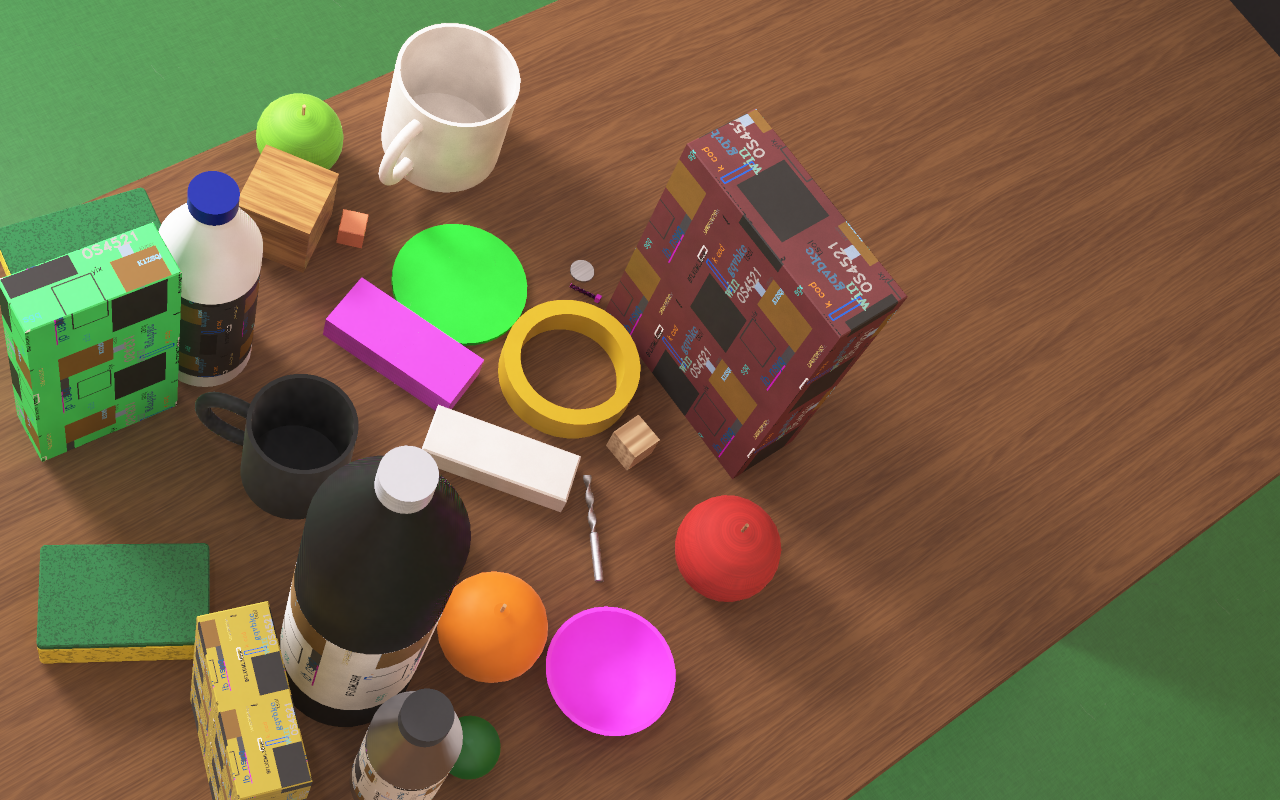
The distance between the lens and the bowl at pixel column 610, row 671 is 1.16 metres.
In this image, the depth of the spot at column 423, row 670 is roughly 1.13 metres.
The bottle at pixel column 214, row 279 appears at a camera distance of 1.05 metres.
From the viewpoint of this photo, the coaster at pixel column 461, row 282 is 1.26 metres away.
